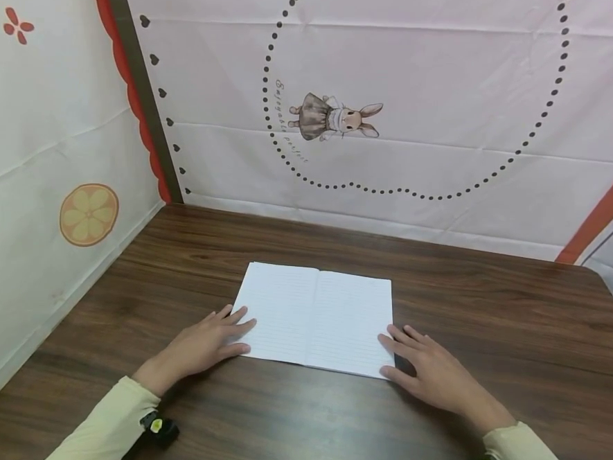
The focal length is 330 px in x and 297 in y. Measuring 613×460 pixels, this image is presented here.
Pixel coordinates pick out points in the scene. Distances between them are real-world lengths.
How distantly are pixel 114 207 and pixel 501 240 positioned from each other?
0.800m

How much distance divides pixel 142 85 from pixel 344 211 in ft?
1.627

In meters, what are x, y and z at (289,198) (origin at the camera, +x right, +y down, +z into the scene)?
(-0.039, -0.081, 0.752)

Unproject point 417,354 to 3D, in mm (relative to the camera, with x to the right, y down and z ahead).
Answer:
(164, 205, 495)

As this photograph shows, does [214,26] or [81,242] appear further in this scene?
[81,242]

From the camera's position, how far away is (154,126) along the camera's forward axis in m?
0.671

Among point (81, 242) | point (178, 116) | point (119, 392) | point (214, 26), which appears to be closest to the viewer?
point (119, 392)

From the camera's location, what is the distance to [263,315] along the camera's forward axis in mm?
578

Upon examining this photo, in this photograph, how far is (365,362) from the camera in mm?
526

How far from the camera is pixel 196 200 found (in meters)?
0.809

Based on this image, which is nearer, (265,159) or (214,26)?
(214,26)

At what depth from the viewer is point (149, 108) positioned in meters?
0.644

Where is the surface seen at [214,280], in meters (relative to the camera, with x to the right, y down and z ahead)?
(-0.180, 0.109, 0.635)

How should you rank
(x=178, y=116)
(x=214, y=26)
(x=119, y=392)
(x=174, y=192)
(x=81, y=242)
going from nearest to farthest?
(x=119, y=392)
(x=214, y=26)
(x=81, y=242)
(x=178, y=116)
(x=174, y=192)

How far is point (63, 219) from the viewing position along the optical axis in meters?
0.537

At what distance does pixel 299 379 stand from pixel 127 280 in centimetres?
38.7

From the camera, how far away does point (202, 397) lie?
477 mm

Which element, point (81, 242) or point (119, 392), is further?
point (81, 242)

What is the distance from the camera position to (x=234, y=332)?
531 mm

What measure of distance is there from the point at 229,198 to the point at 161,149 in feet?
0.627

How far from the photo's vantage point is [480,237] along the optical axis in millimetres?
719

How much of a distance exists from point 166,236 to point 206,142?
251 mm

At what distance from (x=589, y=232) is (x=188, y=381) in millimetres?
802
